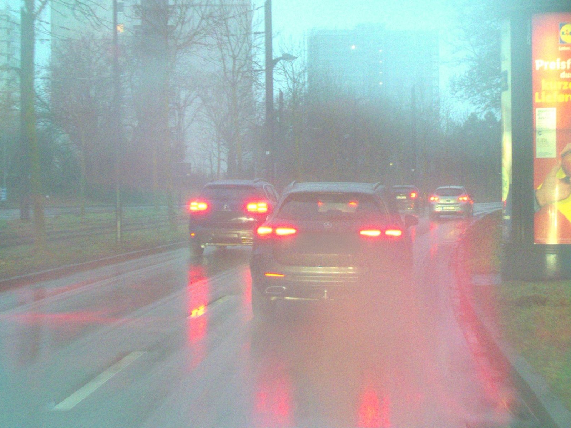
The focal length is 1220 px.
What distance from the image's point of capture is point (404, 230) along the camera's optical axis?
1314cm

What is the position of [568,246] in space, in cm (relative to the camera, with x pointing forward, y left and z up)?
(1796, -417, -48)

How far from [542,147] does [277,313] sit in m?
6.49

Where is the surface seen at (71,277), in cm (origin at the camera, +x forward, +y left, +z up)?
(2020, 352, -104)

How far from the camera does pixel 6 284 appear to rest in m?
17.3

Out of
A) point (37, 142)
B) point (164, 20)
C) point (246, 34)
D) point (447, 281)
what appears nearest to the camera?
point (447, 281)

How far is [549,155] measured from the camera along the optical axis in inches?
709

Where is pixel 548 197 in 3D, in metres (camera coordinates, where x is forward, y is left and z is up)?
(18.04, -3.89, 0.25)

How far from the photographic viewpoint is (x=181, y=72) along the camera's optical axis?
32.8 meters

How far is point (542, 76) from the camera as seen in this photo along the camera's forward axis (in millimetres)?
17987

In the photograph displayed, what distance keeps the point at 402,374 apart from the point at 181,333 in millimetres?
2404

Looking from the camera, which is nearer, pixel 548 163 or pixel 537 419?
pixel 537 419

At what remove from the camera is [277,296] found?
13166 mm

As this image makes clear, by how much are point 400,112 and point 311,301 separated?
88.0 inches

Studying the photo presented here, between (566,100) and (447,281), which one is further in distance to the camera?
(566,100)

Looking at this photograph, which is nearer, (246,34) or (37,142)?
(37,142)

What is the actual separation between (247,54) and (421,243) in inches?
1156

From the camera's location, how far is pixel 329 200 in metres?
13.2

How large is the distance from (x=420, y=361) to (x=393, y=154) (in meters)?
2.21

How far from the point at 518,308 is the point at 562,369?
15.7 ft

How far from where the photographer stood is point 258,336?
13.1 m

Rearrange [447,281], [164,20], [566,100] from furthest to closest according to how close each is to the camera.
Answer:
[164,20] > [566,100] > [447,281]

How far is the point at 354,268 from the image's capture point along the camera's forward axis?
13.1 m
